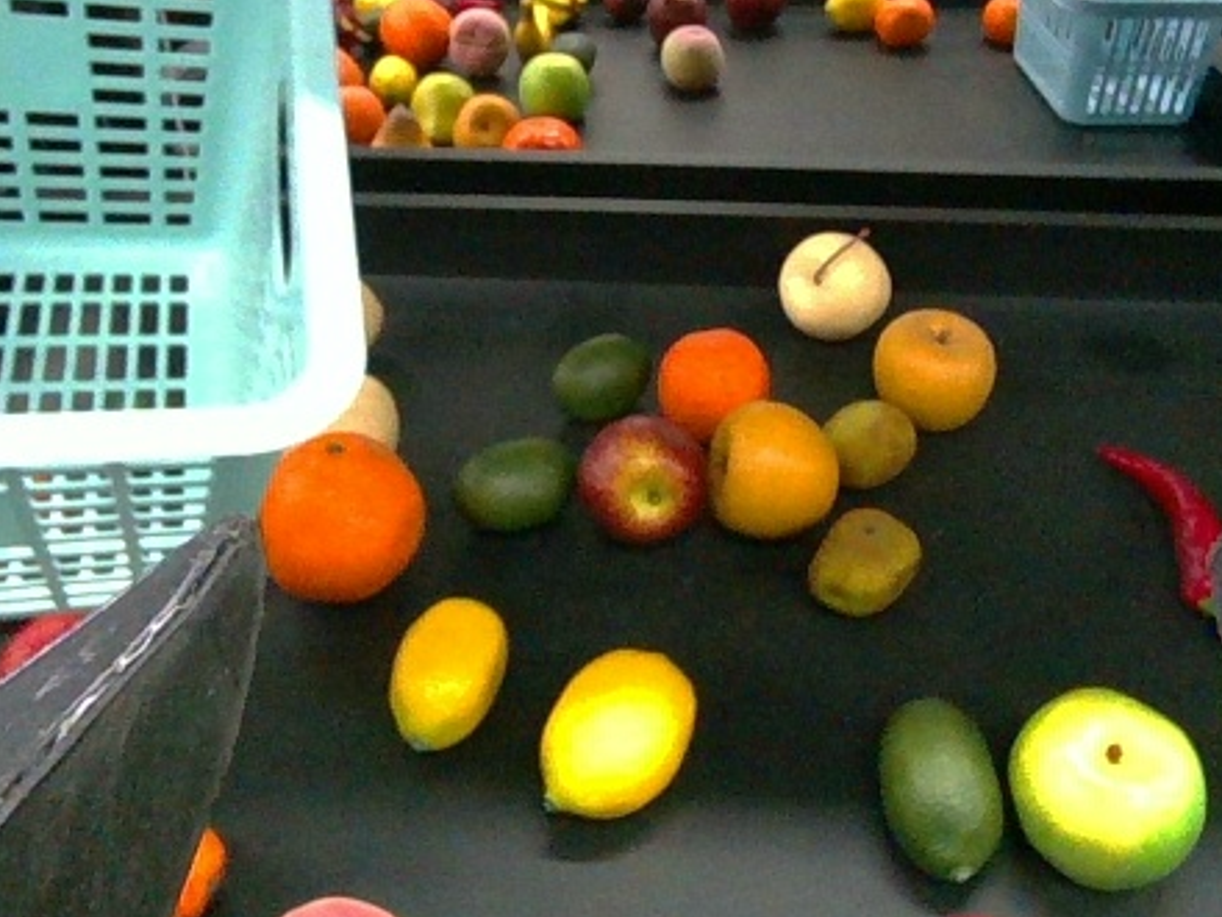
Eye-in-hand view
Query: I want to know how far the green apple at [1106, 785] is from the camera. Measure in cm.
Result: 49.5 cm
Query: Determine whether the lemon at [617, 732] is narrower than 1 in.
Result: Nope
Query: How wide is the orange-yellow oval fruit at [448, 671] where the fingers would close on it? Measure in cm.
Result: 5.8 cm
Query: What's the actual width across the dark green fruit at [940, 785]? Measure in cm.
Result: 5.5 cm
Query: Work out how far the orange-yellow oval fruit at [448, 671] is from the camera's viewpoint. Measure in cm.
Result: 56.8 cm
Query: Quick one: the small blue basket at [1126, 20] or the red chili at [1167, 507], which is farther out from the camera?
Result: The small blue basket
